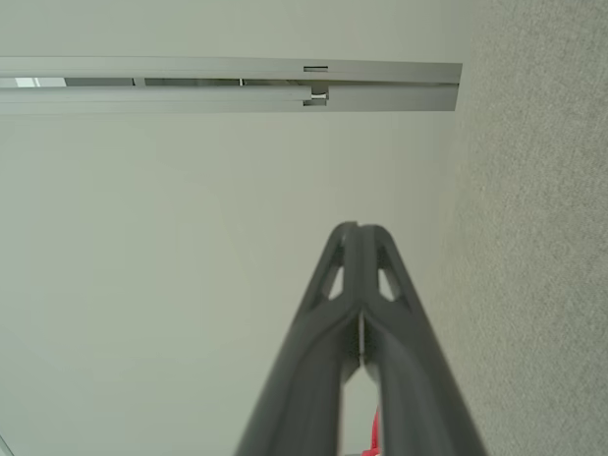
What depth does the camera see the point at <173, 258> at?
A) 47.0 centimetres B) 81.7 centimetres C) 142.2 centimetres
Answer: B
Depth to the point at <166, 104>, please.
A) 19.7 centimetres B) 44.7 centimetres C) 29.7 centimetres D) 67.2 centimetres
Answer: D
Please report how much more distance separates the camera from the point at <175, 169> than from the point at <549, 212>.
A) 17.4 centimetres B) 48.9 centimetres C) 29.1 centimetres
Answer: B
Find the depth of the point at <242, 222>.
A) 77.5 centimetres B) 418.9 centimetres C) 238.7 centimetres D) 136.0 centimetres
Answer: A
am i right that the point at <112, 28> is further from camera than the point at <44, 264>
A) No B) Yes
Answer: A
